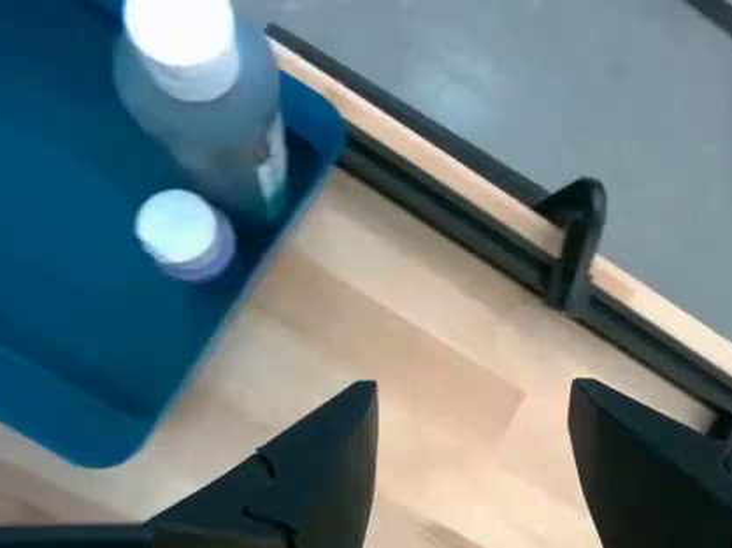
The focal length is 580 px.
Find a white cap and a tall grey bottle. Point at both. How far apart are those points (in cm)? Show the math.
White cap: pixel (179, 28), depth ~ 15.1 cm
Tall grey bottle: pixel (195, 60), depth ~ 15.2 cm
Gap in the image plane ~ 0.9 cm
Depth gap = 15.2 - 15.1 = 0.1 cm
Straight-line distance = sqrt(gap in the image plane**2 + depth gap**2) = sqrt(0.9**2 + 0.1**2) = 0.9 cm
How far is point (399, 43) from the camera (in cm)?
121.7
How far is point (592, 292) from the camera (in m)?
0.325
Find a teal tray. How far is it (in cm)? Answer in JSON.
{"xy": [32, 315], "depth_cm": 28.5}
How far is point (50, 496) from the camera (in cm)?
27.9
